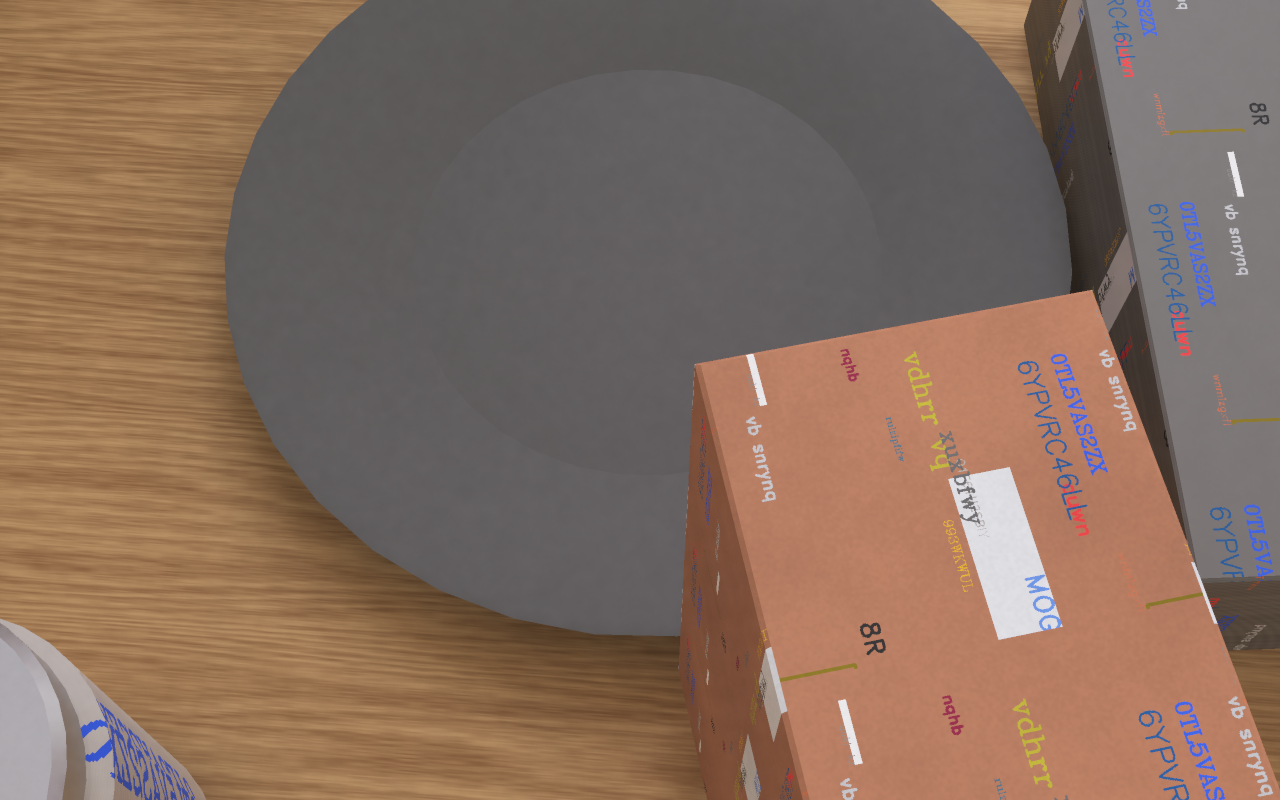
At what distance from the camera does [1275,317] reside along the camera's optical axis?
1.276 ft

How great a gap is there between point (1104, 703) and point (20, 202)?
0.353 meters

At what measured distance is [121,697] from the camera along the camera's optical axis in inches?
15.97

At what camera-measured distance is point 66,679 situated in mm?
311

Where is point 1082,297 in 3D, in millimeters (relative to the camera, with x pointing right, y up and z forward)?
(70, 16, 261)

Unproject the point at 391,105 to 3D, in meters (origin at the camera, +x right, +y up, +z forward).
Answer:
(-0.071, 0.084, 0.469)

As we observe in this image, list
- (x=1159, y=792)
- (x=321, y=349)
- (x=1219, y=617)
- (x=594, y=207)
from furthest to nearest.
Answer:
1. (x=594, y=207)
2. (x=321, y=349)
3. (x=1219, y=617)
4. (x=1159, y=792)

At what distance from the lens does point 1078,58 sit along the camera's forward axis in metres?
0.437

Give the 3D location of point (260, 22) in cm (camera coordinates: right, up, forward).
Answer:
(-11.5, 11.4, 49.6)

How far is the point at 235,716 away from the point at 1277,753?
25.4 cm

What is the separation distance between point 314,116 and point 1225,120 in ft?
0.799

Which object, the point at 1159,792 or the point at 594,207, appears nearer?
the point at 1159,792

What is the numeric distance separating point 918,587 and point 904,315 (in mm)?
212

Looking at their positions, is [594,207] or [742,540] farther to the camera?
[594,207]

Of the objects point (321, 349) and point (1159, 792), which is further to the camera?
point (321, 349)

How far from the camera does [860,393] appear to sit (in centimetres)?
25.4

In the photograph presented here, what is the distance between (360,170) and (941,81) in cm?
16.6

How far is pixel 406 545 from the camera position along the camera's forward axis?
403 millimetres

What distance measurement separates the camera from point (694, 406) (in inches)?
10.55

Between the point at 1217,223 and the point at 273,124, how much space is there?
0.251 meters

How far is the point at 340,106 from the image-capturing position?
46.5 cm

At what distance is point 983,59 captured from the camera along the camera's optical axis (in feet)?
1.527

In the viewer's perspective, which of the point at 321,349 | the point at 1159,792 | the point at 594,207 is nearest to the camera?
the point at 1159,792
